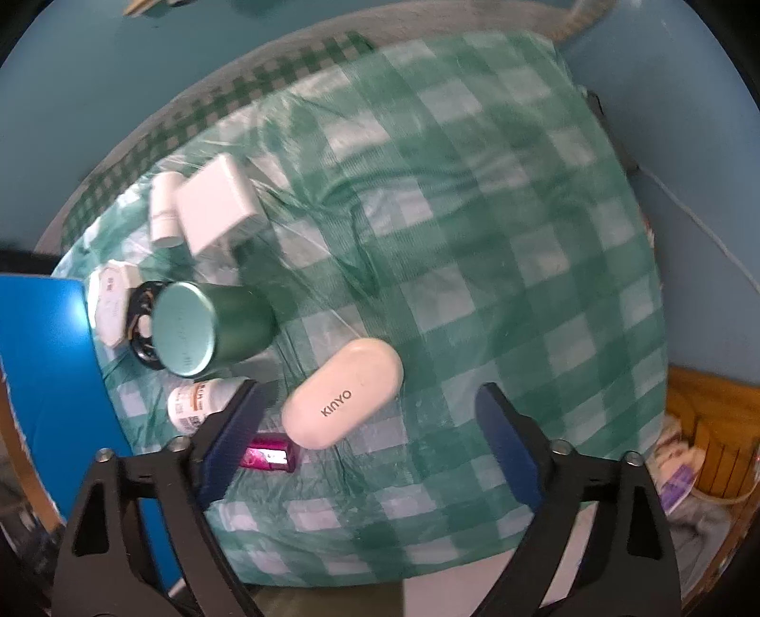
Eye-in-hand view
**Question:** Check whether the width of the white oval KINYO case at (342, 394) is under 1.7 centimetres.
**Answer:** nope

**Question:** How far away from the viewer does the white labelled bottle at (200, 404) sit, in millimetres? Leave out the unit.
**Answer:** 143

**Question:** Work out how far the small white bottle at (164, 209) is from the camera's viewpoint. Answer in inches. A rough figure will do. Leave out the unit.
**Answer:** 6

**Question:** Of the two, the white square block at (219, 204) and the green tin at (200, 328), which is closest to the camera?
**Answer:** green tin

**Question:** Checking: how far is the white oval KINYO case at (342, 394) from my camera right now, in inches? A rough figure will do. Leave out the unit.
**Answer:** 6

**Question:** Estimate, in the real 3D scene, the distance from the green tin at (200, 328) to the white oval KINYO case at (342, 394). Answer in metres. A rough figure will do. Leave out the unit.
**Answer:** 0.07

